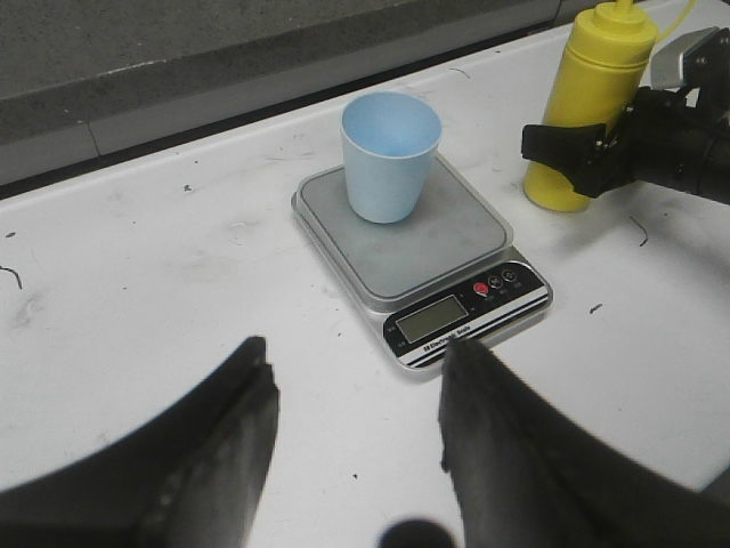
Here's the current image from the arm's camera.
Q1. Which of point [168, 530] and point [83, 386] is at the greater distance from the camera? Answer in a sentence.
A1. Of the pair point [168, 530] and point [83, 386], the one farther out is point [83, 386].

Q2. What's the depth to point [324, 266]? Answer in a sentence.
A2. The estimated depth of point [324, 266] from the camera is 470 millimeters.

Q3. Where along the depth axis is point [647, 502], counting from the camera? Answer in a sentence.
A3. The depth of point [647, 502] is 65 millimeters.

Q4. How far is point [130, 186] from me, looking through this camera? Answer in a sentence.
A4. Point [130, 186] appears at a camera distance of 515 millimeters.

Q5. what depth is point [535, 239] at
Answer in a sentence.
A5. The depth at point [535, 239] is 506 millimeters.

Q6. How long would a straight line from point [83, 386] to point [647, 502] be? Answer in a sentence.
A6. distance from point [83, 386] to point [647, 502] is roughly 403 millimeters

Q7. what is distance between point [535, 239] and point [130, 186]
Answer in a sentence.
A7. The estimated distance from point [130, 186] to point [535, 239] is 372 millimeters.

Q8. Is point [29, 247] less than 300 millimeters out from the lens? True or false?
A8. false

